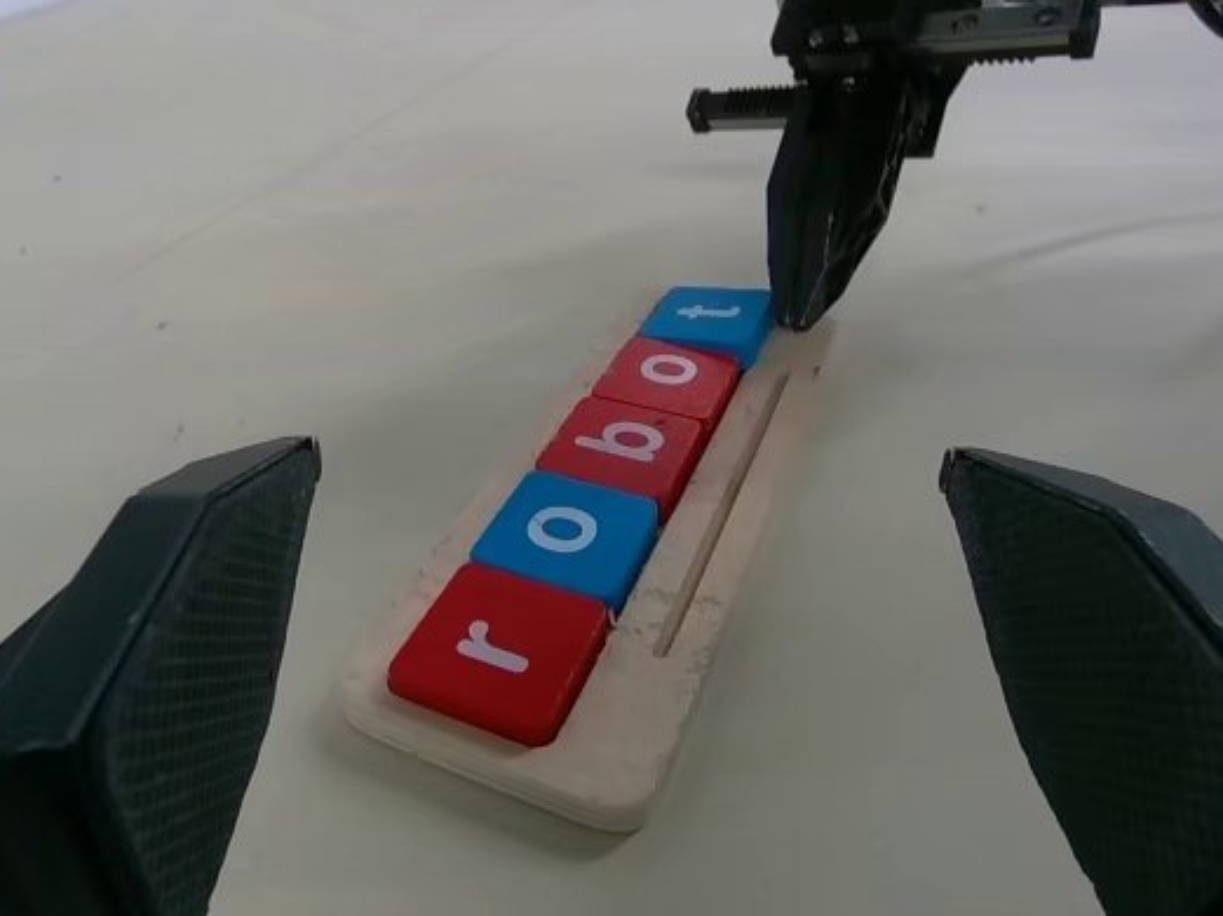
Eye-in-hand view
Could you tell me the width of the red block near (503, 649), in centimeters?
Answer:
about 3.2 cm
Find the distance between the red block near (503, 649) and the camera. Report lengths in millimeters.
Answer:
about 169 mm
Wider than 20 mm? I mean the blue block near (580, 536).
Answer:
yes
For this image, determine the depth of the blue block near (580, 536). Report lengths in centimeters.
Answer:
about 19.3 cm
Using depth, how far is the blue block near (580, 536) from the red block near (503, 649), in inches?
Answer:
about 1.3 in
